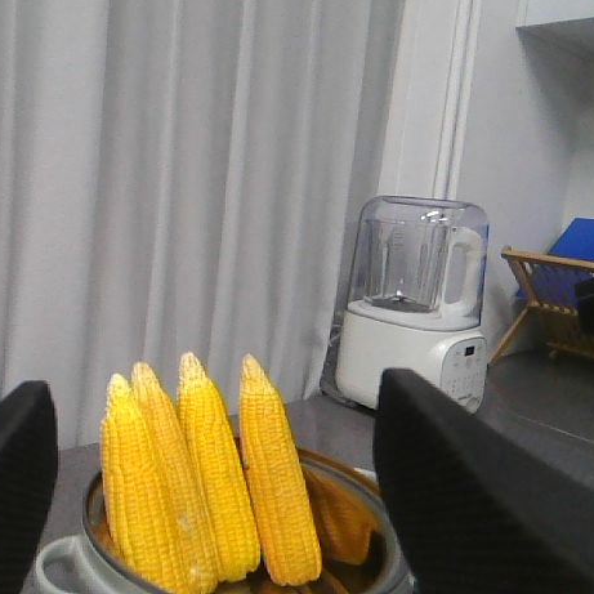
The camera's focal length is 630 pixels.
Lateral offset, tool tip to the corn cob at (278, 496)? right by 6.0 cm
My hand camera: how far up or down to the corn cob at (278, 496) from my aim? down by 29.6 cm
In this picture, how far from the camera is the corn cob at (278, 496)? 51.5 cm
